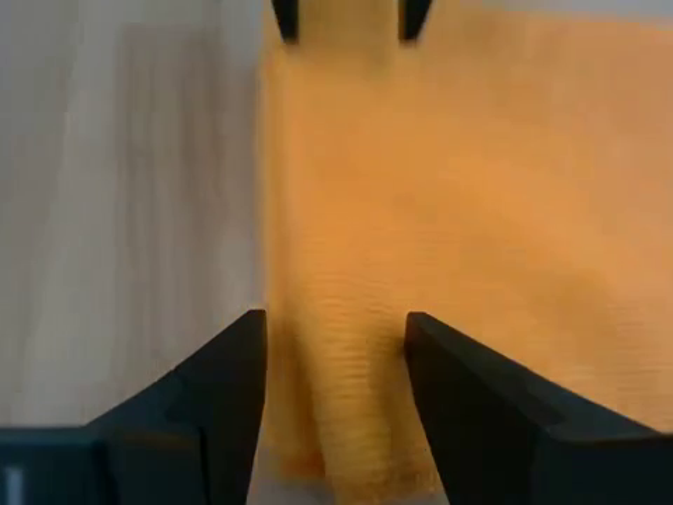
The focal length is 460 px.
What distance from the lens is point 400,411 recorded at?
0.108m

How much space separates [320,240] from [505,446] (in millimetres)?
71

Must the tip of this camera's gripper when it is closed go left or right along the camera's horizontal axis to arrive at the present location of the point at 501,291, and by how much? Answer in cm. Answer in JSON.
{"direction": "right", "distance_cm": 4.2}

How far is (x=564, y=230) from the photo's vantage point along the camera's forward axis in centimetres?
14.3

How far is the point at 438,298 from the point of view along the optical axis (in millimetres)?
123

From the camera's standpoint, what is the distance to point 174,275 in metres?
0.118

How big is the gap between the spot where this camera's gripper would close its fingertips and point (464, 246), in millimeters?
45

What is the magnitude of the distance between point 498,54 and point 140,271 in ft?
0.465

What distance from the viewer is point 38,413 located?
99 millimetres

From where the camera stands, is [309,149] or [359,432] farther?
[309,149]

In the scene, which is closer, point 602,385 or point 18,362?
point 18,362

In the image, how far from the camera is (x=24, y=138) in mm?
123

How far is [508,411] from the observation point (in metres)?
0.063

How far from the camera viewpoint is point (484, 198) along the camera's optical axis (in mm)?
141

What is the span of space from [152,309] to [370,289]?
5.6 cm

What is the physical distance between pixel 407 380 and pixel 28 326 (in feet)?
0.302

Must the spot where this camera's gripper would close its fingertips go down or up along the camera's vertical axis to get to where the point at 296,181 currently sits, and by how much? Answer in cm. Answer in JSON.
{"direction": "up", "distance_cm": 3.9}

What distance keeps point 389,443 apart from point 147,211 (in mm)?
86

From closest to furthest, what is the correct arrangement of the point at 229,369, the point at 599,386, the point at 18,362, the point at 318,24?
the point at 229,369
the point at 18,362
the point at 599,386
the point at 318,24

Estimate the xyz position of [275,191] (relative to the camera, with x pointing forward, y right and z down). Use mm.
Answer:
(129, -17, -17)

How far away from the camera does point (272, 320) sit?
115 mm

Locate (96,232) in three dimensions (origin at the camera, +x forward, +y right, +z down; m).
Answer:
(0.117, -0.064, -0.005)

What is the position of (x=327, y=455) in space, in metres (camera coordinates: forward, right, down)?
(0.102, -0.002, 0.045)

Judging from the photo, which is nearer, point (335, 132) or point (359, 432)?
point (359, 432)

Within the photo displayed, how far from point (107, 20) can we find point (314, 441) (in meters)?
0.144

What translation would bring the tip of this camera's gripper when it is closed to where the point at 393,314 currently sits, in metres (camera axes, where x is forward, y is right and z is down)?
(0.008, 0.012, -0.003)

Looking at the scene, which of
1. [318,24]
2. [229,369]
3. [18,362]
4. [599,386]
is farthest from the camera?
[318,24]
